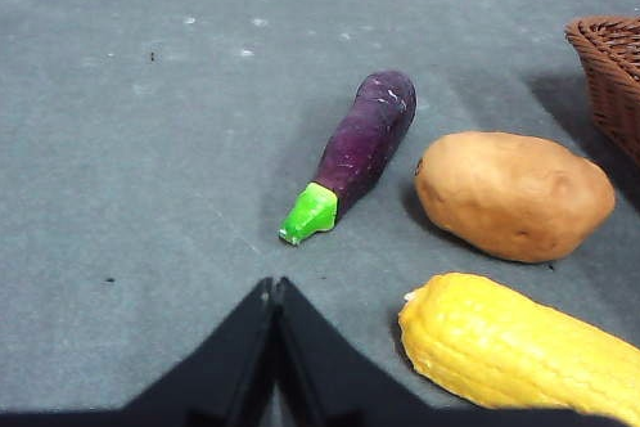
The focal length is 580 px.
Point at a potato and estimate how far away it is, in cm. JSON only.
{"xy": [515, 196], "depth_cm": 27.1}
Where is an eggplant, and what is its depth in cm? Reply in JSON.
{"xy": [359, 148], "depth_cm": 32.0}
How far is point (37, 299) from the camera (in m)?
0.262
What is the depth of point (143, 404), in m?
0.079
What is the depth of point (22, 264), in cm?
27.8
